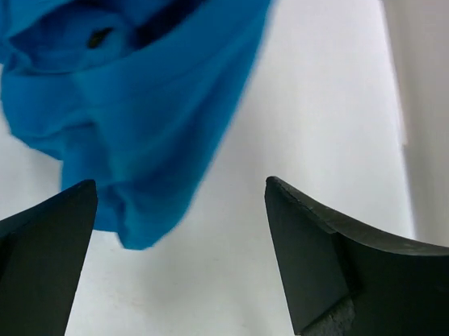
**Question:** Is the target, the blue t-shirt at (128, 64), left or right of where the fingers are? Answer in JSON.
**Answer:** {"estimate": "left"}

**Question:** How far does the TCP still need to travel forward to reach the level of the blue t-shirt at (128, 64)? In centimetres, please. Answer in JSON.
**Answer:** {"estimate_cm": 2.4}

